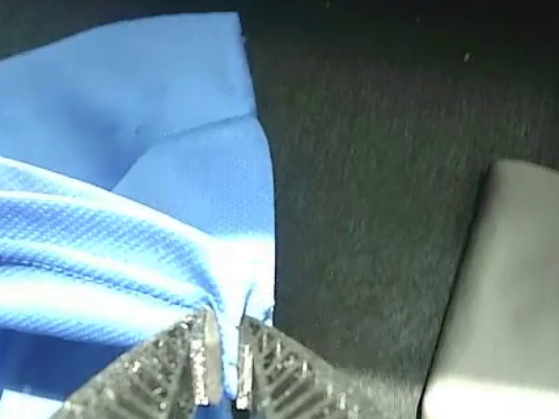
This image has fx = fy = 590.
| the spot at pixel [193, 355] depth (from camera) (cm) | 12.4 |
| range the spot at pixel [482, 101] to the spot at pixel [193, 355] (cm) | 18.4 |
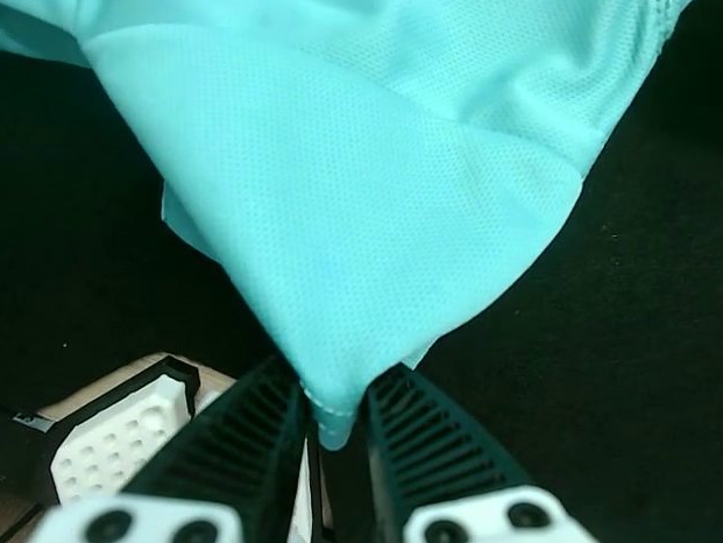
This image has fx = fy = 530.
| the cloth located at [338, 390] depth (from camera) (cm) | 11.4 |
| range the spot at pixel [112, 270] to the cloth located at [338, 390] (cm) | 13.2 |
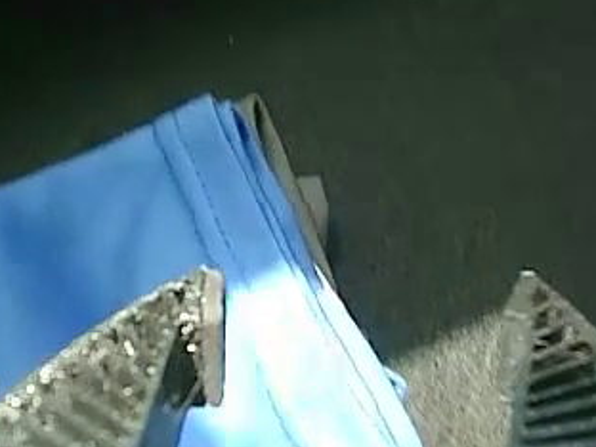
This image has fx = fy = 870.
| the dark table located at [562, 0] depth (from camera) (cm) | 30.0 |
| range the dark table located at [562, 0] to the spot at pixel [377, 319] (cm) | 13.1 |
